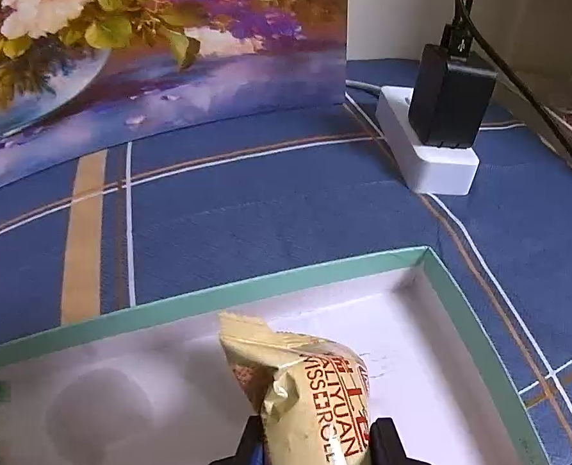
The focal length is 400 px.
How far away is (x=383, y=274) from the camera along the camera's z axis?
0.632 feet

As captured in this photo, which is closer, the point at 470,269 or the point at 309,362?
the point at 309,362

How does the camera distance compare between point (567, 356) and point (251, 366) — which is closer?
point (251, 366)

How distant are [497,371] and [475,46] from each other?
0.480 meters

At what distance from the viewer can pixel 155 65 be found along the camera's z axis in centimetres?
29.3

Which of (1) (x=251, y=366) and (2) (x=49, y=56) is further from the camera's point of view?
(2) (x=49, y=56)

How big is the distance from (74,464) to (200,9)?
12.40 inches

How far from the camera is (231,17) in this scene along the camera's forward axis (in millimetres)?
288

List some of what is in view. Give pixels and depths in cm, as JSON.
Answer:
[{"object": "swiss roll packet", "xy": [315, 462], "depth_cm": 8.8}]

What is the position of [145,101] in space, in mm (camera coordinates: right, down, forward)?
(-116, -114, 306)

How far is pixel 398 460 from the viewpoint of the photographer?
83mm

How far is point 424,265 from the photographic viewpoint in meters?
0.189

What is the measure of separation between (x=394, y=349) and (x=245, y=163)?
6.81 inches

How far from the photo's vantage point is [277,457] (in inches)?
3.58

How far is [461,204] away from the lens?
261mm

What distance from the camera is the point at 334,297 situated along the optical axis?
0.193m

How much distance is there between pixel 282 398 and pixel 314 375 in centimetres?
1.1

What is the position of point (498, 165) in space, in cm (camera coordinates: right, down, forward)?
(17.9, -6.6, 30.2)
